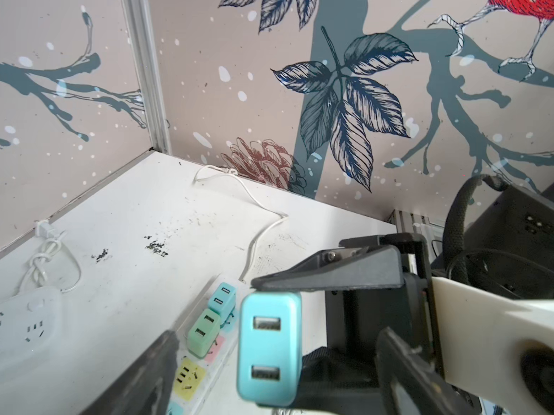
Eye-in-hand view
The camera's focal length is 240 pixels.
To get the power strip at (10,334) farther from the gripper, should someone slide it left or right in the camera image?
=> left
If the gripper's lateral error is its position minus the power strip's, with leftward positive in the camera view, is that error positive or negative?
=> negative
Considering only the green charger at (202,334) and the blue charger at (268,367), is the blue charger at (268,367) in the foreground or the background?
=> the foreground
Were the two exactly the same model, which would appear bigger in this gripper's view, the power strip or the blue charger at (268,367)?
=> the blue charger
